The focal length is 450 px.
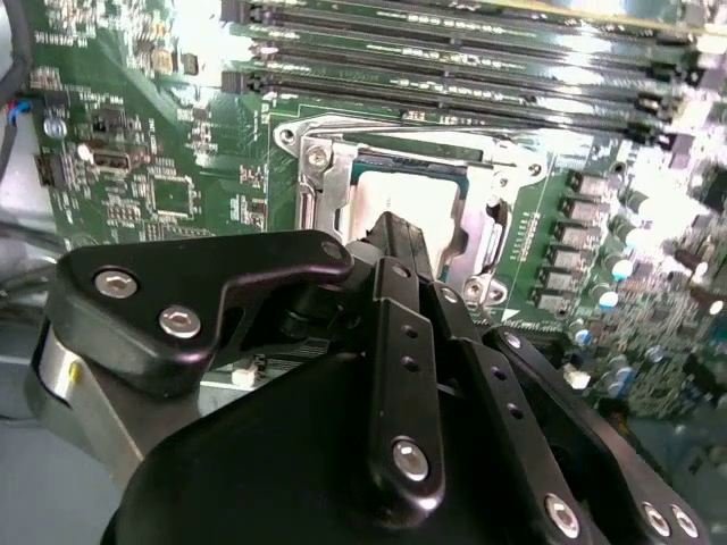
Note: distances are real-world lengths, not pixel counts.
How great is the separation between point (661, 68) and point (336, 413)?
159 mm

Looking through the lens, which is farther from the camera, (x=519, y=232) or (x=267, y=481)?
(x=519, y=232)

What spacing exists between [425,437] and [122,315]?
0.166 ft

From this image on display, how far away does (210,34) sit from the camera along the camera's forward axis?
0.154 m

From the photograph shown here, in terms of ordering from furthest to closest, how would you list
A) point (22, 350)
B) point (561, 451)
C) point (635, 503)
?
point (22, 350), point (561, 451), point (635, 503)

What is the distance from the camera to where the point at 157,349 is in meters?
0.068

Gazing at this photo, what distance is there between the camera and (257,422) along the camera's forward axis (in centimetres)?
6.8

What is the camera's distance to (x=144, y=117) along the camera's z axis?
0.550ft

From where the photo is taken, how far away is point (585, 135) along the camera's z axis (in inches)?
6.52

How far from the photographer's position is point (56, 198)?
0.184 metres

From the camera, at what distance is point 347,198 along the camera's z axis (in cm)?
17.2

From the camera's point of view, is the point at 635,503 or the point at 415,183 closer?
the point at 635,503

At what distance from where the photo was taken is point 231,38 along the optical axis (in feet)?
0.504

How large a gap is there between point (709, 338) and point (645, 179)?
0.091 m

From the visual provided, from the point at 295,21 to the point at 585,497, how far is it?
0.156 metres

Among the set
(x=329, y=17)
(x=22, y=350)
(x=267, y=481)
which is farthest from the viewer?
(x=22, y=350)

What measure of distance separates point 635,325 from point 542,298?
5.3 cm

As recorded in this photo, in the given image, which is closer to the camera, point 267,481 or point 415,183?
point 267,481

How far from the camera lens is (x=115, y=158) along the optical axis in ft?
0.537

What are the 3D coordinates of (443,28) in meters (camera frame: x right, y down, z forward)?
(0.027, -0.079, 0.148)

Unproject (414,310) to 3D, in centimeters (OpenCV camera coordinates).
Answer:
(1.2, 1.0, 10.8)

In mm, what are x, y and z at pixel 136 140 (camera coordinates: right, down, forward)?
(-87, -50, 172)

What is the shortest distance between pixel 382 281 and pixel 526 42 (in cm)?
10.0
